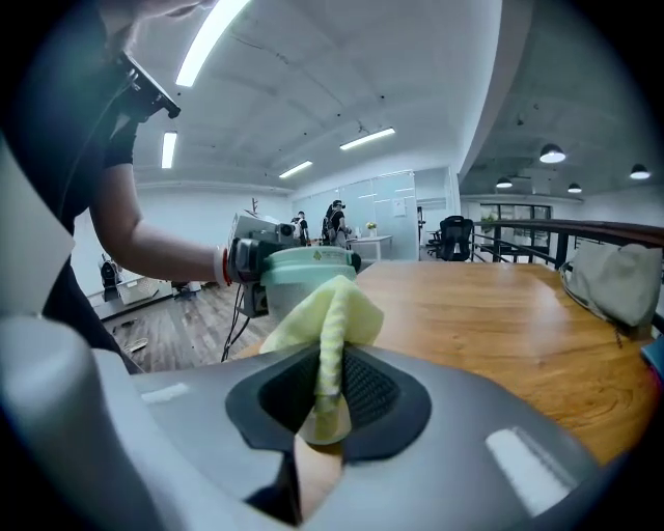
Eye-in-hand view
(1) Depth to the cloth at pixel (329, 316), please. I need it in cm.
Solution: 10
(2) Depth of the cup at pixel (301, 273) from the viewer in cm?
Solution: 11
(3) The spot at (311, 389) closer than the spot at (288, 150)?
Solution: yes
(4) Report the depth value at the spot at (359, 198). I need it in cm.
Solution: 417
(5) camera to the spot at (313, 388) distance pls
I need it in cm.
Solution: 9
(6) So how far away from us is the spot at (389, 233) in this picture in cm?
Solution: 398
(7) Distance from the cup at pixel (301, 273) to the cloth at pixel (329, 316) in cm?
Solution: 4
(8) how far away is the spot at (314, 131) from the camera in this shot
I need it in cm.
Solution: 318
